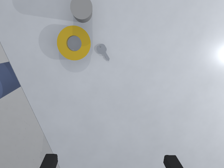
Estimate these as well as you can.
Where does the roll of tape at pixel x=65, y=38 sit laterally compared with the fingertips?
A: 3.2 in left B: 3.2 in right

A

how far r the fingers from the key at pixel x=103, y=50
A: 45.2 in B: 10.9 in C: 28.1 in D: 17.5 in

B

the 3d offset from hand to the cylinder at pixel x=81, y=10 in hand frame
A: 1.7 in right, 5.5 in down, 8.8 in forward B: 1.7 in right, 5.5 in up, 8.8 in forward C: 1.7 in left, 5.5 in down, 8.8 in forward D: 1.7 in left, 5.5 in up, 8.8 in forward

D

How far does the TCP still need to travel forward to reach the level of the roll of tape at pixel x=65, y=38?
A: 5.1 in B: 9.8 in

B

